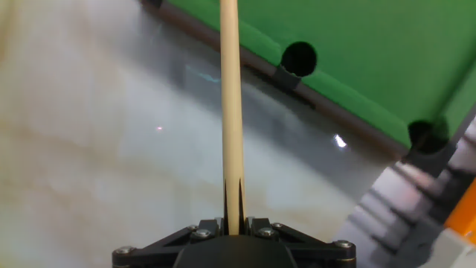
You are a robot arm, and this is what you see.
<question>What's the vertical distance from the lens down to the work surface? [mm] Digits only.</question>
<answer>388</answer>
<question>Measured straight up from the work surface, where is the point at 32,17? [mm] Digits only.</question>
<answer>0</answer>
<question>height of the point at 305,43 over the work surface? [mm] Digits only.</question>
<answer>52</answer>
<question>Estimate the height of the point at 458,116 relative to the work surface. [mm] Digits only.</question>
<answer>74</answer>
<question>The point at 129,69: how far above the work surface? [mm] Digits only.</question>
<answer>0</answer>
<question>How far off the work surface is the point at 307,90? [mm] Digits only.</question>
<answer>71</answer>
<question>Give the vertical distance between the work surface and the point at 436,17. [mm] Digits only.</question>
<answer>57</answer>
